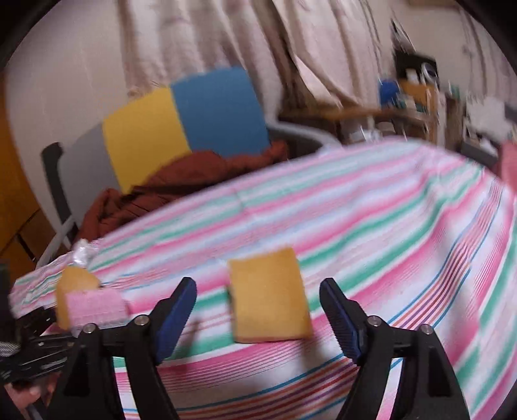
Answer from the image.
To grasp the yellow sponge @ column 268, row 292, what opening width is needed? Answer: approximately 5 cm
